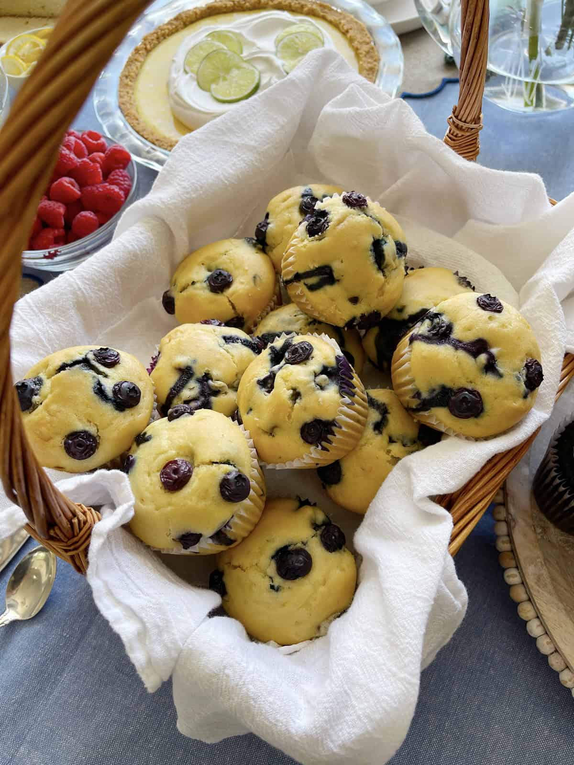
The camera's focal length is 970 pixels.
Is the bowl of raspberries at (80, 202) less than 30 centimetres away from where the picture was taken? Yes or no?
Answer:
No
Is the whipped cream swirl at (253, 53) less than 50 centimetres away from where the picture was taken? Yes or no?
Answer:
No
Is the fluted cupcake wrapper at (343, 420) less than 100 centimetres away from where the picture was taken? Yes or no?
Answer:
Yes
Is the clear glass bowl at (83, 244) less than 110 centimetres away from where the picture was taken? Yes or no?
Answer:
Yes
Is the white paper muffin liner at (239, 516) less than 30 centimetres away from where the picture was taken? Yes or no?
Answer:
No
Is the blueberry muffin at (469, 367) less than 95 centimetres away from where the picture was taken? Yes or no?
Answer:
Yes
